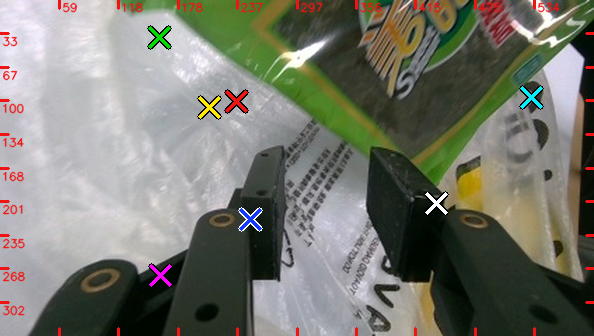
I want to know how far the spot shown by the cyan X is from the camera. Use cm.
around 17.3 centimetres

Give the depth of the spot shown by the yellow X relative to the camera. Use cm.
around 13.5 centimetres

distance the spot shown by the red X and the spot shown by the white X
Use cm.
around 10.2 centimetres

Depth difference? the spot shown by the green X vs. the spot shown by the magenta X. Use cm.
around 7.3 centimetres

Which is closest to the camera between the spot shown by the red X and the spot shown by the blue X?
the spot shown by the blue X

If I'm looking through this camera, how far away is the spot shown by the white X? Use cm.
around 7.0 centimetres

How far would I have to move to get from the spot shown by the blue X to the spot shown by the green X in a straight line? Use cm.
around 10.8 centimetres

